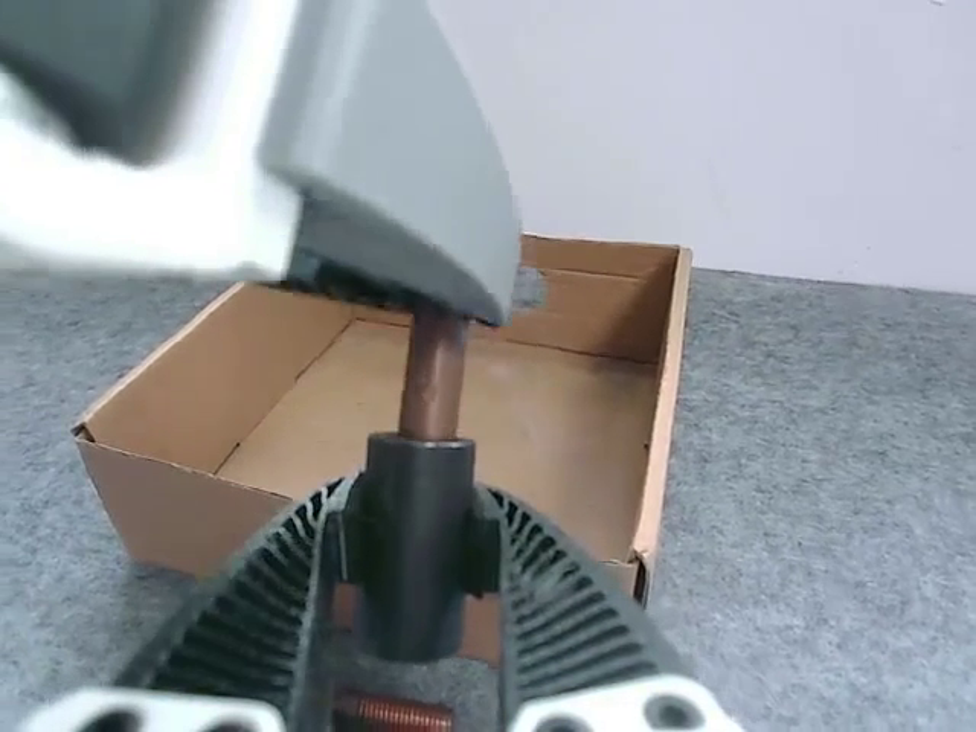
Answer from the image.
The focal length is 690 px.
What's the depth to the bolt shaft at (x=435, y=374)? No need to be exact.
12 cm.

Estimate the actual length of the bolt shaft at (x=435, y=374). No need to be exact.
2 cm.

